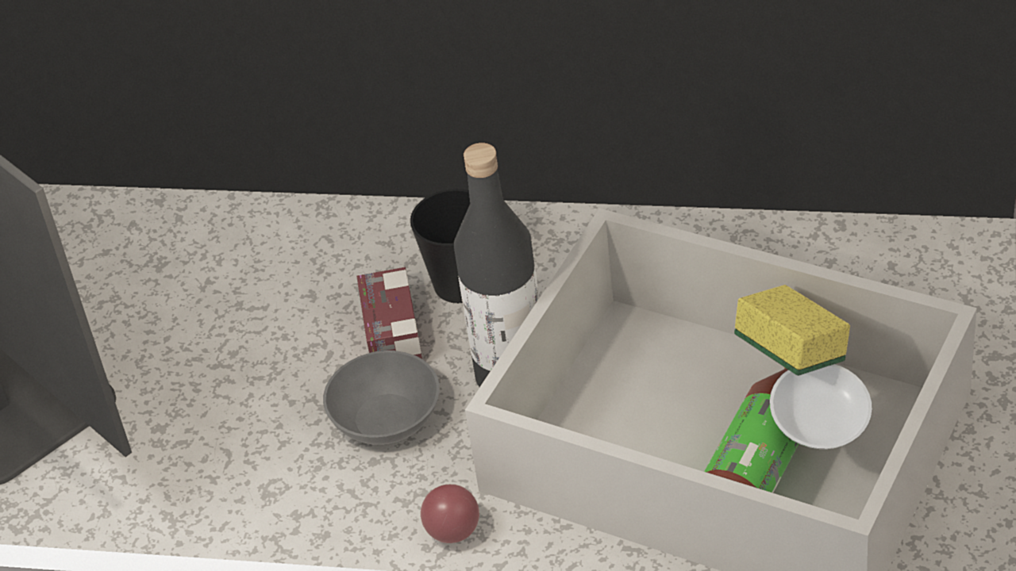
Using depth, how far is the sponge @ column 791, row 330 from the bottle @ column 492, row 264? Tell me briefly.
My estimate is 1.0ft.

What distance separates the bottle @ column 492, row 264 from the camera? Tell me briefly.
6.8ft from the camera.

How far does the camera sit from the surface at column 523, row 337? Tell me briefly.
Maybe 6.9ft.

